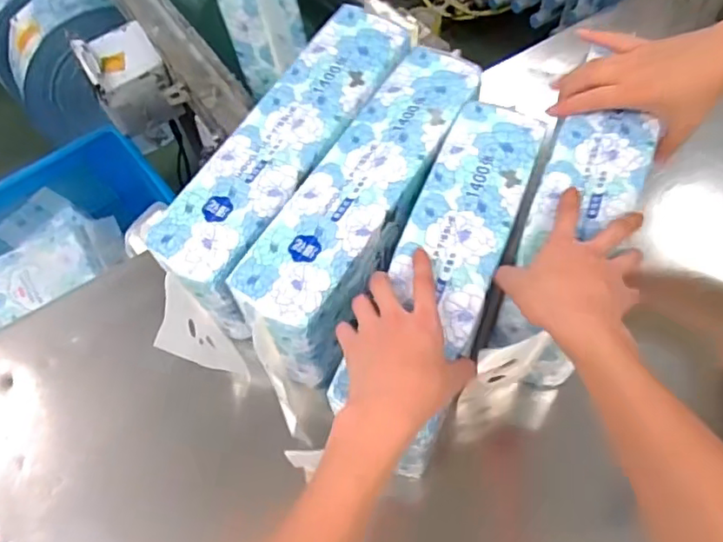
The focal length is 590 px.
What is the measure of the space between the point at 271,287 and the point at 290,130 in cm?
16.6

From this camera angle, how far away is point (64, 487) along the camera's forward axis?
607mm

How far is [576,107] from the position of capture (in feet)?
1.949

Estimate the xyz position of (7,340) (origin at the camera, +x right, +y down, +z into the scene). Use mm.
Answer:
(-402, 79, 671)

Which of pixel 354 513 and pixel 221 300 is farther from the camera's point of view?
pixel 221 300

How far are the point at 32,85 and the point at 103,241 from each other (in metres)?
0.543

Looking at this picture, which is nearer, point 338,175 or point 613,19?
point 338,175

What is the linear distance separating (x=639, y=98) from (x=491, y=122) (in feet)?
0.467

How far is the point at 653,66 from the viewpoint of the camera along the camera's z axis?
0.557 metres

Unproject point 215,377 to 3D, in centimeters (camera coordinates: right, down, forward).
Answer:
(-17.2, 12.5, 69.2)

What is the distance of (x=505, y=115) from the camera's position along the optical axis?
1.942ft

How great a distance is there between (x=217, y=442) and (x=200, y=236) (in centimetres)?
27.5

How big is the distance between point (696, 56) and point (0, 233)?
127.0 cm

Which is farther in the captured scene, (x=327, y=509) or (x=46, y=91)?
(x=46, y=91)

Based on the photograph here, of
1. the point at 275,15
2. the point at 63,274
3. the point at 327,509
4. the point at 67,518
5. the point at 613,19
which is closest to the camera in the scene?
the point at 327,509

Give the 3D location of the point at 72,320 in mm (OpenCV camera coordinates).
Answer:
(-337, 57, 688)

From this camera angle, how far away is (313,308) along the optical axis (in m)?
0.503

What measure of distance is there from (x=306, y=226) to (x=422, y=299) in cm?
13.7

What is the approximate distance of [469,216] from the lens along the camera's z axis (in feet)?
1.773

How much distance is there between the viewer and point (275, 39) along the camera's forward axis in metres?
0.681

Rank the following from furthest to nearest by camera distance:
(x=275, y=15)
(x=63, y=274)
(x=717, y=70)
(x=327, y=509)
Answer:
(x=63, y=274)
(x=275, y=15)
(x=717, y=70)
(x=327, y=509)

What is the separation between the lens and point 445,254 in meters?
0.522

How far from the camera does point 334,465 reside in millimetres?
368
